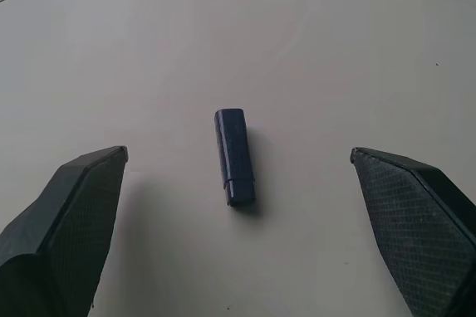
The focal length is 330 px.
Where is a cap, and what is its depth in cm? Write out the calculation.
Pixel: (233, 155)
Endpoints: (227, 109), (242, 205)
Apparent span = √((242 - 227)² + (205 - 109)²) = 97 px
Actual span ≈ 3.3 cm
Depth = focal length × actual span / apparent span = 330 × 3.3 / 97 = 11.2 cm
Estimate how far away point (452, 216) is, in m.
0.061
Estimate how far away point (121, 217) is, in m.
0.100
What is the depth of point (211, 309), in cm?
8.7
